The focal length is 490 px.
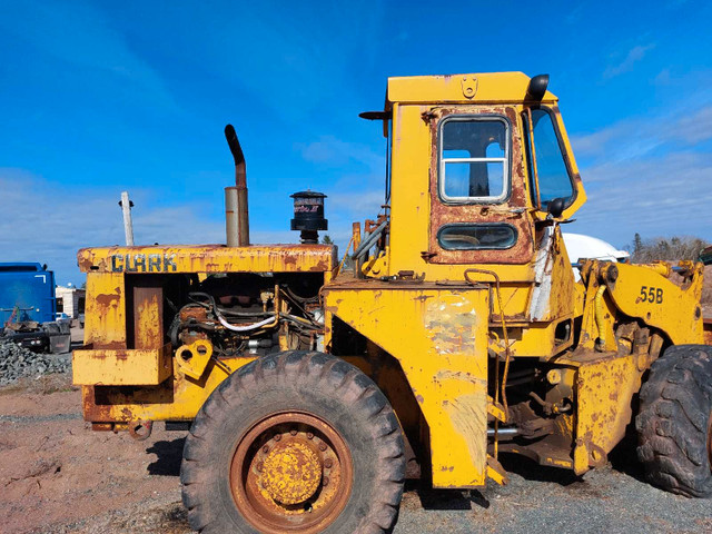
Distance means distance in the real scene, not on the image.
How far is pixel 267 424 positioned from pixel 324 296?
0.89 metres

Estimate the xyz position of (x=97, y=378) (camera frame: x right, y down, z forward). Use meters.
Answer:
(-1.90, 0.82, 3.60)

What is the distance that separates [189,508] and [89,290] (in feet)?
5.88

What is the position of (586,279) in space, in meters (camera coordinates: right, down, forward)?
(2.00, 0.11, 4.25)

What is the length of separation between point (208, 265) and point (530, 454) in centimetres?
287

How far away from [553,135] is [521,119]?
1.09 feet

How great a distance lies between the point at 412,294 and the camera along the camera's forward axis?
10.3 feet

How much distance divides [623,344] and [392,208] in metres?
2.50

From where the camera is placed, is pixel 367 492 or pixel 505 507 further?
pixel 505 507

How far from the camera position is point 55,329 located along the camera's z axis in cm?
1272

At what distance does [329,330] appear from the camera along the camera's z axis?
3.39 m

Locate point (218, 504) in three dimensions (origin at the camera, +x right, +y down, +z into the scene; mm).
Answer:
(-847, 1464, 3023)

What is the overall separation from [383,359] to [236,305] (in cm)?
130

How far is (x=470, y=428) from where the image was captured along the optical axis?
3102 mm

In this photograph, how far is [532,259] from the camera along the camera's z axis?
3607 mm

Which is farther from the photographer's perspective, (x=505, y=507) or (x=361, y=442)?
(x=505, y=507)

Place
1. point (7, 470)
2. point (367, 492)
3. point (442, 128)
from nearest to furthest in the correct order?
point (367, 492), point (442, 128), point (7, 470)

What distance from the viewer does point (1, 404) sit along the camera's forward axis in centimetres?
750

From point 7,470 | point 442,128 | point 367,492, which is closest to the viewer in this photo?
point 367,492

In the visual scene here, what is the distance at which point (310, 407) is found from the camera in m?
3.07

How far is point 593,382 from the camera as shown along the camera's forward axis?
374 centimetres

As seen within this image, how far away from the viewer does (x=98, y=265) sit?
12.3ft

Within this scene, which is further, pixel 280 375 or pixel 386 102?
pixel 386 102
